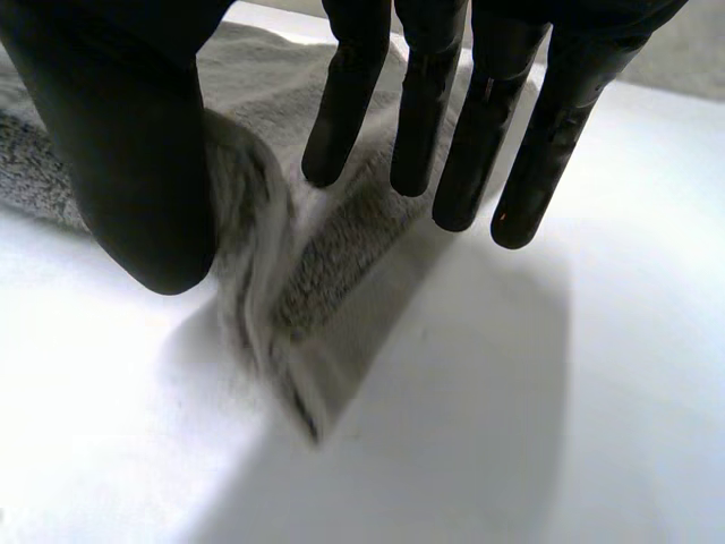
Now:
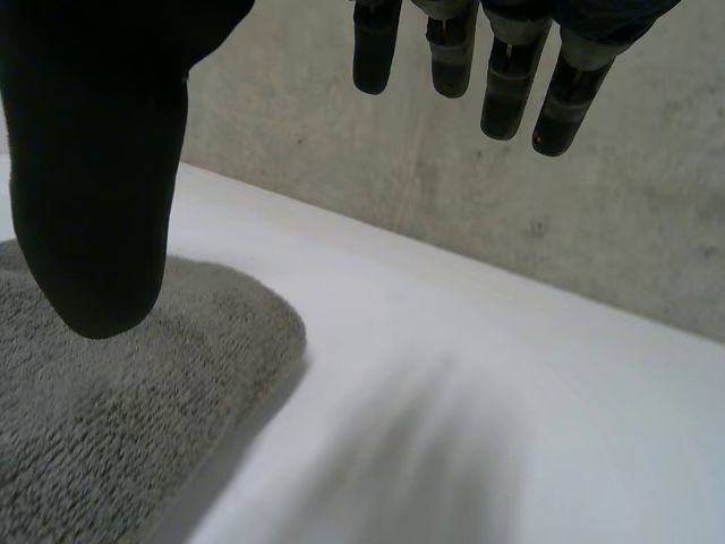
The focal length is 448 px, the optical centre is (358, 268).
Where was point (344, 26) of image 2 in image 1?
out of view
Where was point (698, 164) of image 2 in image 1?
out of view
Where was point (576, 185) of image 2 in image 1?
out of view
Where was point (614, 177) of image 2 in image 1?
out of view
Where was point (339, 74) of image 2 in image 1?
out of view
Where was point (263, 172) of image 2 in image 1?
out of view
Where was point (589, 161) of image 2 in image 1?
out of view
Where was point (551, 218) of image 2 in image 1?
out of view
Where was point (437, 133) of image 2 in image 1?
out of view
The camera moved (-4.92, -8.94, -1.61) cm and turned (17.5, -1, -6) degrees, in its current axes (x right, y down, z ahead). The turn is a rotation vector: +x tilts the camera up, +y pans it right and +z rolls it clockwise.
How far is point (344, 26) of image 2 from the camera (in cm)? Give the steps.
Same point in image 1: out of view, so can't triangulate
Depth by eye: about 69.5 cm
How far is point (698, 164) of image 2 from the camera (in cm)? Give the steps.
Same point in image 1: out of view, so can't triangulate
Depth by eye: about 53.6 cm
